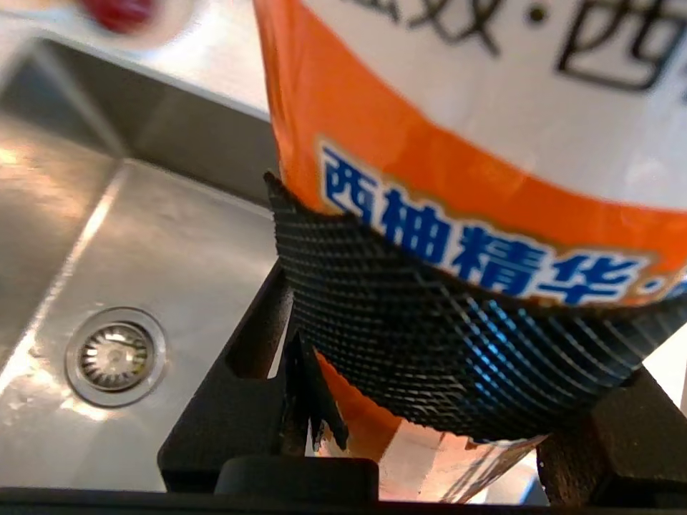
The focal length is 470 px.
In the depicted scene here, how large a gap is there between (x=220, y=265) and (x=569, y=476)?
561 mm

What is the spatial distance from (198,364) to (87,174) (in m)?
0.25

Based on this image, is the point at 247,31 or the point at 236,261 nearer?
the point at 247,31

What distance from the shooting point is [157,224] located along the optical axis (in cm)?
60.9

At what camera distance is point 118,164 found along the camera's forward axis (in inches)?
23.00

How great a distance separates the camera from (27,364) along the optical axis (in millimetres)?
547

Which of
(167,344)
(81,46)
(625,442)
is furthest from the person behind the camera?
(167,344)

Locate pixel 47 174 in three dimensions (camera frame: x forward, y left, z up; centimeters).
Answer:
(48.7, 29.9, 8.5)

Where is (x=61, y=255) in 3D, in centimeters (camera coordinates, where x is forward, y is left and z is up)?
(55.0, 32.3, 0.2)

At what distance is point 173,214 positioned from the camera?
0.61m

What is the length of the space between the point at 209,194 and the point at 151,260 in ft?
0.36

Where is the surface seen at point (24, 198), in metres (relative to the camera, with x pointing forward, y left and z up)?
(0.473, 0.313, 0.058)

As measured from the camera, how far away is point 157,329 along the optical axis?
580 mm

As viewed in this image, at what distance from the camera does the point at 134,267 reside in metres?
0.59

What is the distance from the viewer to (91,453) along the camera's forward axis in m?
0.53

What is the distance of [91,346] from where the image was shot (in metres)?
0.57

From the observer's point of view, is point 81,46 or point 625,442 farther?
point 81,46

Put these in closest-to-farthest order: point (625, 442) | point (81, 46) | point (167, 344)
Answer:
point (625, 442) → point (81, 46) → point (167, 344)

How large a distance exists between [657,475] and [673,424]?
12 millimetres

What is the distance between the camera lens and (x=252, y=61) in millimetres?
451

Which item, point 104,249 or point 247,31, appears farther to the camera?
point 104,249

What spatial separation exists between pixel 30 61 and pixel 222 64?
17.7 cm

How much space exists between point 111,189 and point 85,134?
0.09m
